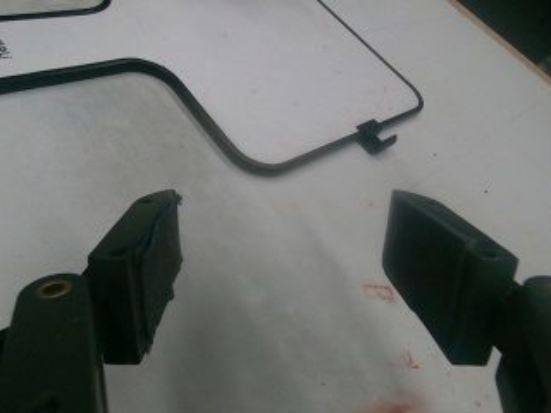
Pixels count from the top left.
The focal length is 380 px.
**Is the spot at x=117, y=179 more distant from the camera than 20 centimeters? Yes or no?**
No.

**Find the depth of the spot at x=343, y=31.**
26.9 centimeters.

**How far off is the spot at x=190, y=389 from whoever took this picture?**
10.8 centimeters.

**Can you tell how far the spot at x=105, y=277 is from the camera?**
6.6 centimeters.

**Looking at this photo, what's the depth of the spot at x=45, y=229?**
11.7 centimeters.

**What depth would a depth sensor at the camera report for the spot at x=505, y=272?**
7.5 centimeters.

